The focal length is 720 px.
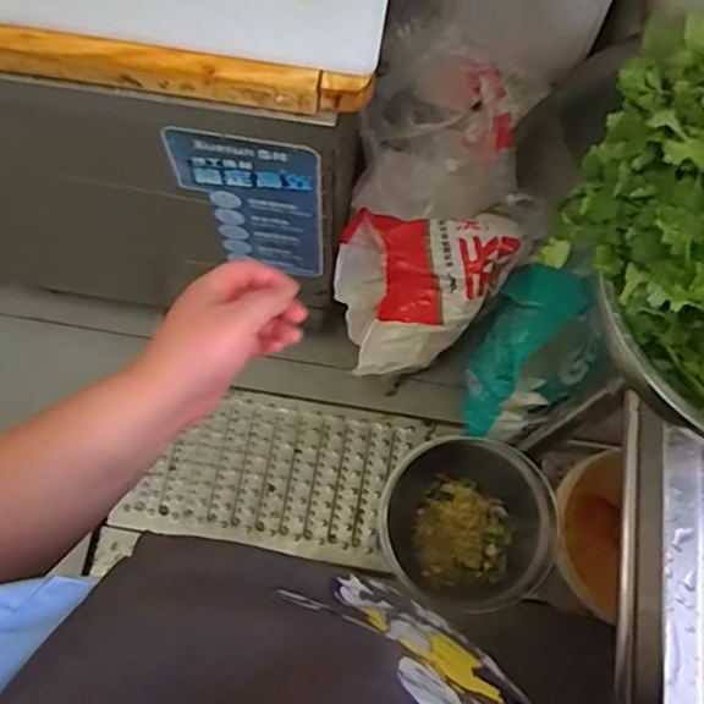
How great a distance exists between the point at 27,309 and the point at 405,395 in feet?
2.63

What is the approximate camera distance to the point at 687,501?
571mm

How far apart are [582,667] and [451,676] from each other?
966 mm

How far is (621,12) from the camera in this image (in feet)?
3.63

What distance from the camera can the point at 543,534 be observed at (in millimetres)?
1043

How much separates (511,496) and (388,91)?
665mm

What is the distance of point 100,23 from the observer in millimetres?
628

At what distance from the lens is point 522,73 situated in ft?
3.73

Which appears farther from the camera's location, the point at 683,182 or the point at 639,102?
the point at 639,102

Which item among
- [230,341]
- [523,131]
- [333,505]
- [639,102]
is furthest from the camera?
[333,505]

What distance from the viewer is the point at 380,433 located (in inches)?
53.23

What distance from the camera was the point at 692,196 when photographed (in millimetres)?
462

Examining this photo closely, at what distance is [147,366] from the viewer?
0.44 metres

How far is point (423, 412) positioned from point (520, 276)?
13.40 inches

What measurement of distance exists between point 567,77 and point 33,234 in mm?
884

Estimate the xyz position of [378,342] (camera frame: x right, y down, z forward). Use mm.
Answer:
(38, -13, 1048)

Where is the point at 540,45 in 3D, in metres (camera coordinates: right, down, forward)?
(0.287, -0.466, 1.094)

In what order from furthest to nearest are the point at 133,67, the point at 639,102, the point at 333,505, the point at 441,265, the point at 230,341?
the point at 333,505, the point at 441,265, the point at 133,67, the point at 639,102, the point at 230,341

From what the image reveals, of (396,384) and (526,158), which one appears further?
(396,384)

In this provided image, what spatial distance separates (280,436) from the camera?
134.9 cm

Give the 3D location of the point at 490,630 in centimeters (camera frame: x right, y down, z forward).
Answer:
(22.9, 46.0, 118.9)

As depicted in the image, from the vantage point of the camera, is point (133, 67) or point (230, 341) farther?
point (133, 67)

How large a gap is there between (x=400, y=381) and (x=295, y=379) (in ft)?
0.67
